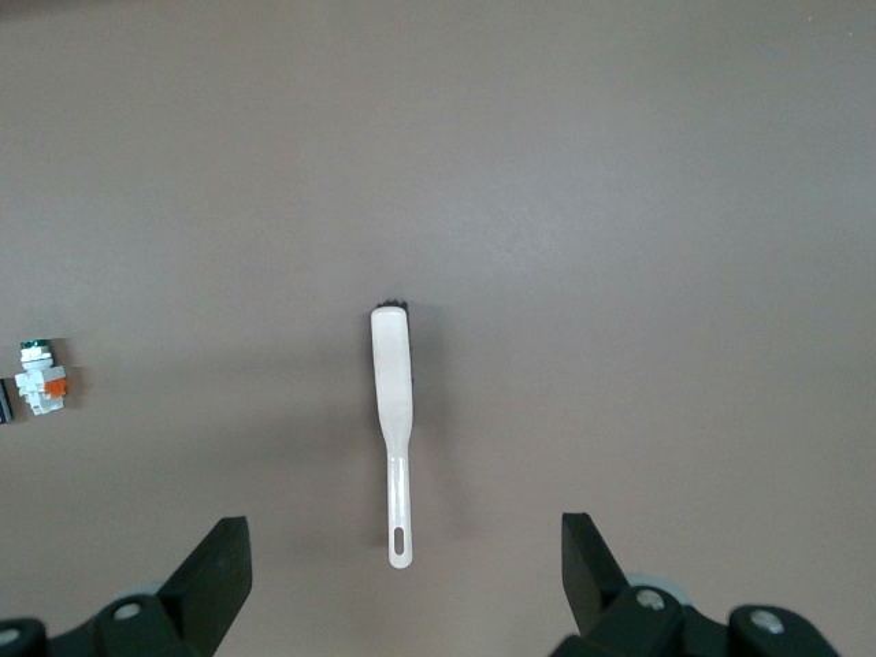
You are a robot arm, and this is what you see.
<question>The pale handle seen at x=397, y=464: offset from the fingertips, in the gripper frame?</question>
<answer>Left 1.3 inches, down 5.1 inches, forward 15.3 inches.</answer>
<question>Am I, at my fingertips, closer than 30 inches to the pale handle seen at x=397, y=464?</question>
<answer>Yes.</answer>
